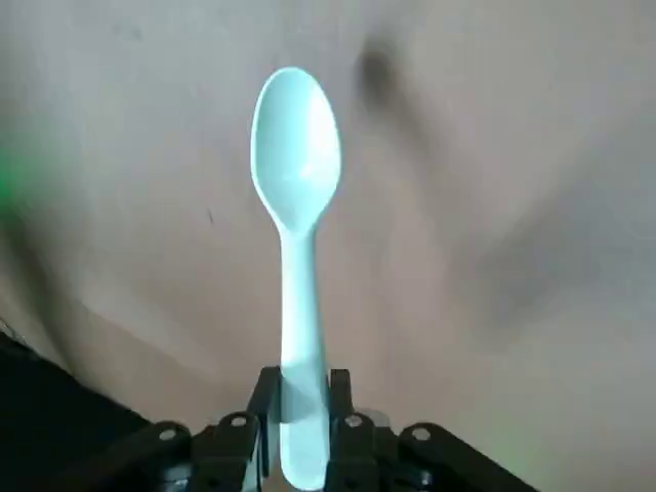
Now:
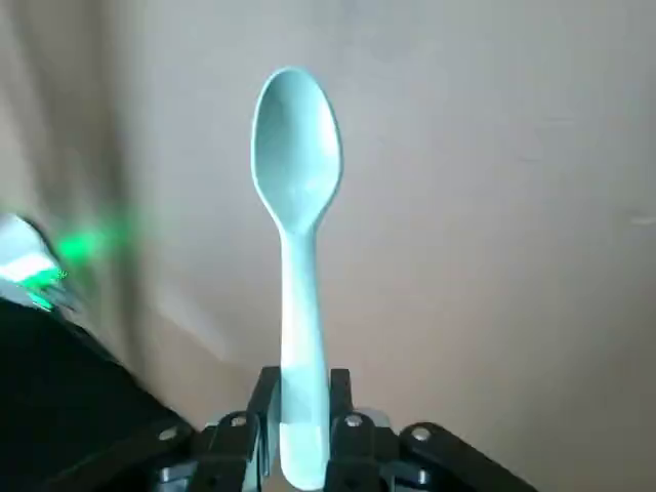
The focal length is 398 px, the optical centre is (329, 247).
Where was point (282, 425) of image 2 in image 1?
moved
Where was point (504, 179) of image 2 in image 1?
out of view
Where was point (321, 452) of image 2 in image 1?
moved
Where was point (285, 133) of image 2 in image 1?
moved
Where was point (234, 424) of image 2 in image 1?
on the gripper
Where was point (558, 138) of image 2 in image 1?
out of view
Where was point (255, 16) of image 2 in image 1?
out of view
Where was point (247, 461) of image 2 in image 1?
on the gripper
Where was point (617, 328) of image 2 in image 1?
out of view
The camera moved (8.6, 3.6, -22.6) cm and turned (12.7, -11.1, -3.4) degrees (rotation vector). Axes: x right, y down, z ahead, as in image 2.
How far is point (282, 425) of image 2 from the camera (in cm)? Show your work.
In image 1: it moved, so can't triangulate
Depth ≈ 14.2 cm
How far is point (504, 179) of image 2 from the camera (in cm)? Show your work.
In image 1: out of view, so can't triangulate
Depth ≈ 26.4 cm
